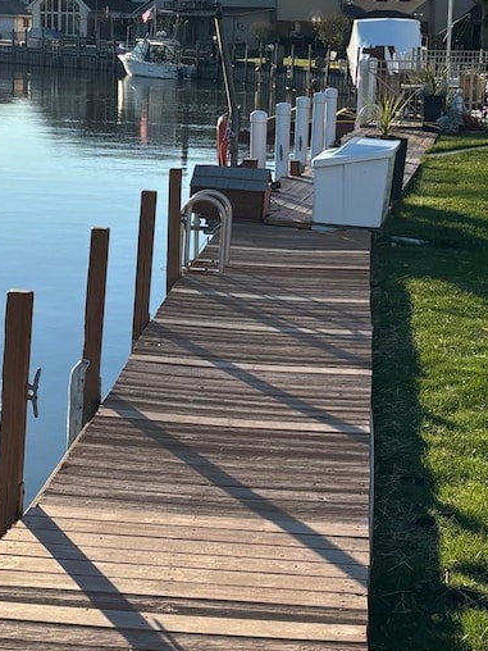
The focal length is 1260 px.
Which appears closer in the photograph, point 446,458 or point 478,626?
point 478,626

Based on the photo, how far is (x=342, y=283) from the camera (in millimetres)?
11380

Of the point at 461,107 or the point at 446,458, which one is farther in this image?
the point at 461,107

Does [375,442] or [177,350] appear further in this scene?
[177,350]

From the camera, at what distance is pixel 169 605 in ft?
15.9

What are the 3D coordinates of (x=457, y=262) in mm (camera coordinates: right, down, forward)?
(2139, -636, 12751)

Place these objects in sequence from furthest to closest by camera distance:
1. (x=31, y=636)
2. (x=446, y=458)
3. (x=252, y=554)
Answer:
(x=446, y=458) > (x=252, y=554) > (x=31, y=636)

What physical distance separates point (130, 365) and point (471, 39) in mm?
61016

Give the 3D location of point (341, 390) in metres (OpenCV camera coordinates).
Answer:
(0.61, 0.40, 7.94)

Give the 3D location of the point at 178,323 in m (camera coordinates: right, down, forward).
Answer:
(-0.50, -0.01, 9.61)

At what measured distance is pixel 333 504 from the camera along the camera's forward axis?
19.7ft

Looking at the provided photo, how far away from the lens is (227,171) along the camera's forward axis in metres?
14.6

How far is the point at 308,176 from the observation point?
775 inches

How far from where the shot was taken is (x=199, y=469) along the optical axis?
643 cm

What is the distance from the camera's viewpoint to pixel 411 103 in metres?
27.9

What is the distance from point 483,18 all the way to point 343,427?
188 feet

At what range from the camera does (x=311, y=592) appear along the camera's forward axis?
502cm

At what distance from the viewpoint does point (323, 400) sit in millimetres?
7733

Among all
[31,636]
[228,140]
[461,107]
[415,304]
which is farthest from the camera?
[461,107]

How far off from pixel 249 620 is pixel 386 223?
1070 cm

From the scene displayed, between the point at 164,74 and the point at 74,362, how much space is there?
6434 cm

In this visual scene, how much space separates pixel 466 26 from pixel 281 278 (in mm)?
56891

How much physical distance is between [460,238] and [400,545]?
8574mm
